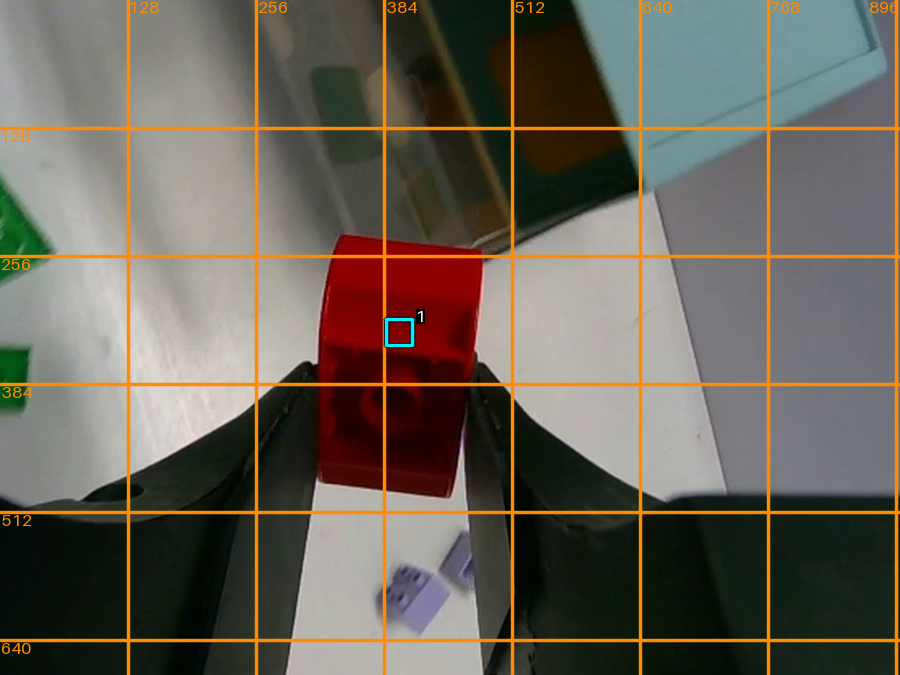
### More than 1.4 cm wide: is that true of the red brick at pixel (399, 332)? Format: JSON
{"answer": true}

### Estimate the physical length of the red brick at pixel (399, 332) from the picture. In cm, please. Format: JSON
{"answer_cm": 5}

